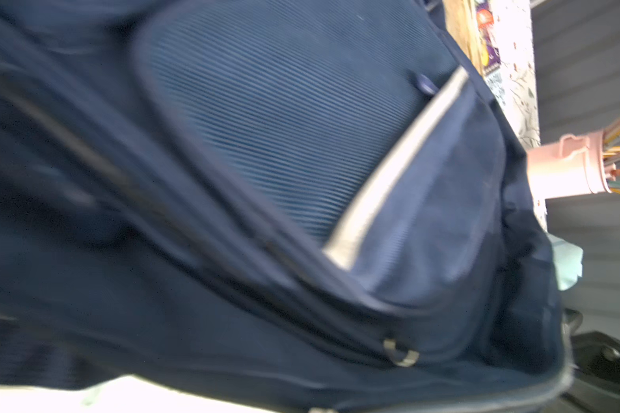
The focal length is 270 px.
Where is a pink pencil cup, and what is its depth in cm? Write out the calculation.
Position in the image: (566, 166)
Edge pixels: (564, 135), (570, 195)
Apparent size = sqrt((570 - 564)**2 + (195 - 135)**2) = 60 px
Real size ~ 9.4 cm
Distance from the camera = focal length * real size / apparent size = 270 * 9.4 / 60 = 42.3 cm
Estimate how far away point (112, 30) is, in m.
0.08
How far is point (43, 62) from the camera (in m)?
0.07
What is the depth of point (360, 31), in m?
0.14
